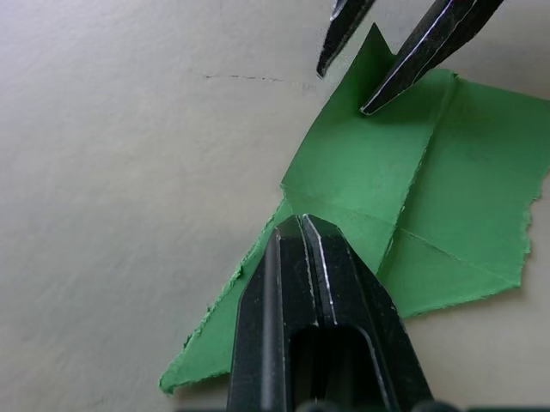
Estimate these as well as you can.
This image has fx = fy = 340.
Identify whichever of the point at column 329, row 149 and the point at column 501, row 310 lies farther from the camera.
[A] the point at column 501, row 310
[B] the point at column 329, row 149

B

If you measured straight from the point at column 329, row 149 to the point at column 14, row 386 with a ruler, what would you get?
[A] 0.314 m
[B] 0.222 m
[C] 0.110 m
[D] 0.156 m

C

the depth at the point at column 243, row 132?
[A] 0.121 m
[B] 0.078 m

A

